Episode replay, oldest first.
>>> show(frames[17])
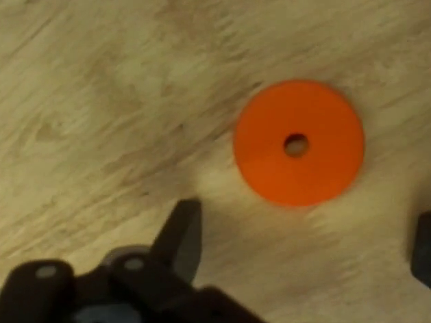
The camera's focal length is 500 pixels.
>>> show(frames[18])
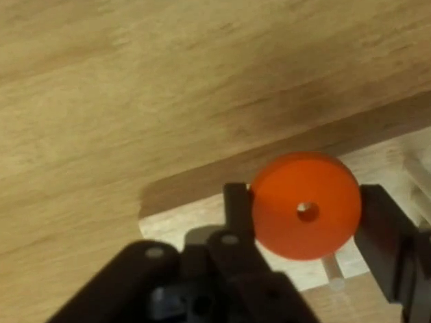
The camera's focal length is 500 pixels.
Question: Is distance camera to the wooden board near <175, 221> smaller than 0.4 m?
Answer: Yes

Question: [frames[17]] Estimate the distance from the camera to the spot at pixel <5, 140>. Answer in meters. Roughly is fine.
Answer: In camera coordinates, the spot at pixel <5, 140> has a depth of 0.16 m.

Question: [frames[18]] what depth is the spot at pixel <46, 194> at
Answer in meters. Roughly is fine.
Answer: The spot at pixel <46, 194> is at a depth of 0.21 m.

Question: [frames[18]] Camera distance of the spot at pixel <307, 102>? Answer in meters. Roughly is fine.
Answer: Judging by eye, the spot at pixel <307, 102> is 0.19 m from the camera.

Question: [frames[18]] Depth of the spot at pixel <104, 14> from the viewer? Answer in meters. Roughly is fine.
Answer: Judging by eye, the spot at pixel <104, 14> is 0.18 m from the camera.

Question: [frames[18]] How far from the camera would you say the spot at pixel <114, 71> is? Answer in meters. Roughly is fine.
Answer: Measured from the camera, the spot at pixel <114, 71> is 0.19 m away.

